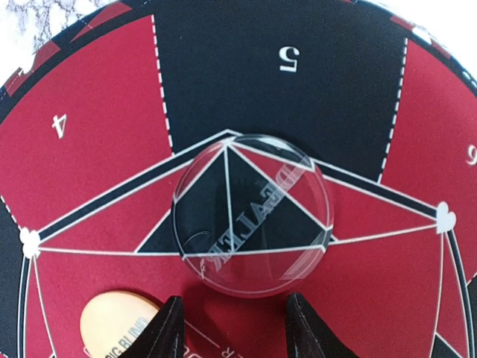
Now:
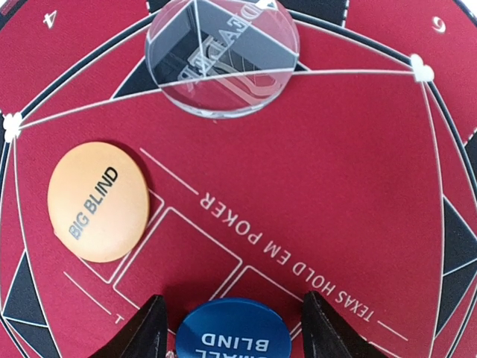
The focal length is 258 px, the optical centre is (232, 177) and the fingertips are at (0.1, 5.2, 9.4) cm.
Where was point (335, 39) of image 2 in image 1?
[369, 199]
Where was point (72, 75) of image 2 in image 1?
[91, 212]
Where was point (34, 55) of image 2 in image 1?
[46, 169]
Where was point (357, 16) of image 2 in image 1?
[394, 165]
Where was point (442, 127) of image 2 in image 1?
[450, 274]
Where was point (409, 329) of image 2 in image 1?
out of view
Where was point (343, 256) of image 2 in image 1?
out of view
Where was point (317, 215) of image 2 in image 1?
out of view
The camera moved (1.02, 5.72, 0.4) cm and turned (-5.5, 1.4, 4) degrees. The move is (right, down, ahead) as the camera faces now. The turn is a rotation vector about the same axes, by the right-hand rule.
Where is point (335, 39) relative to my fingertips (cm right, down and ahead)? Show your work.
Same point in image 1: (369, 199)
Lens distortion: too large to triangulate
Depth ≈ 9.7 cm
Right of the camera ≈ 4.6 cm
Down from the camera ≈ -6.1 cm
From the fingertips = (right, down, depth) − fingertips = (4.6, -6.1, 9.7) − (0.1, 5.2, 9.4) = (4.5, -11.3, 0.3) cm
Between the fingers? no
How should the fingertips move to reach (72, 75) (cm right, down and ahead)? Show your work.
Same point in image 1: (91, 212)
Lens distortion: too large to triangulate
Depth ≈ 9.7 cm
Right of the camera ≈ -7.4 cm
Down from the camera ≈ -4.7 cm
From the fingertips = (right, down, depth) − fingertips = (-7.4, -4.7, 9.7) − (0.1, 5.2, 9.4) = (-7.5, -9.9, 0.3) cm
Between the fingers? no
